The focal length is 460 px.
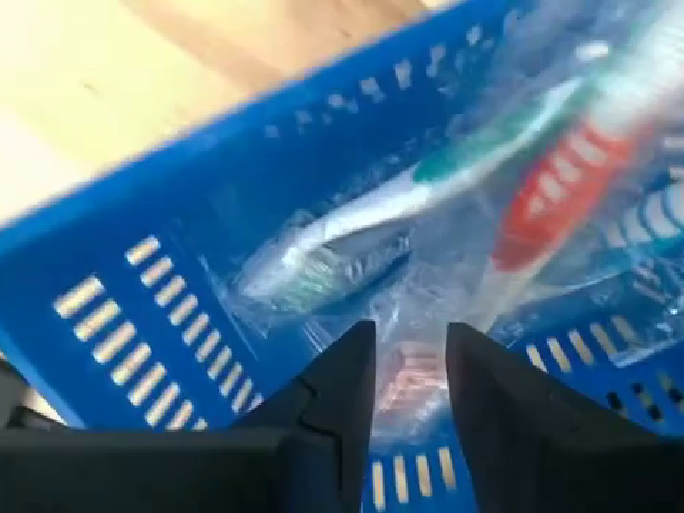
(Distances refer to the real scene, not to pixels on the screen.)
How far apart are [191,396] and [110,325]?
0.031 metres

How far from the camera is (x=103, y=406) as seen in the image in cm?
10.8

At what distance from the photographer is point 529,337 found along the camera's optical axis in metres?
0.139

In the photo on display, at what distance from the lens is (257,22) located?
0.123 metres

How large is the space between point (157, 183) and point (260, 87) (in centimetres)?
5.4

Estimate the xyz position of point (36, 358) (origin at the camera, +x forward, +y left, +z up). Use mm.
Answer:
(98, 62, -21)

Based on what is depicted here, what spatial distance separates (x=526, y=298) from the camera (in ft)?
0.437

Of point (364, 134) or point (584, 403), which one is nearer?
point (584, 403)

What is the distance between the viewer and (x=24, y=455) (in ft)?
0.117

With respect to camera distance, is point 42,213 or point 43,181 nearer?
point 42,213

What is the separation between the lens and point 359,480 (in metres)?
0.081

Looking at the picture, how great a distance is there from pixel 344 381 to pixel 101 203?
5.4 cm

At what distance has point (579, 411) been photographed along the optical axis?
6.2cm

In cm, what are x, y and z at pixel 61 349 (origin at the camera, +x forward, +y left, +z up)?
(10.3, 6.0, -2.0)

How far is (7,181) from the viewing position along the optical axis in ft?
0.484

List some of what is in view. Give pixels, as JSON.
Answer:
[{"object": "green-and-white wrapped toothbrush", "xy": [395, 214]}, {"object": "clear-wrapped toothbrush pack", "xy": [573, 170]}]

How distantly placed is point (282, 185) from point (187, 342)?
0.170 ft
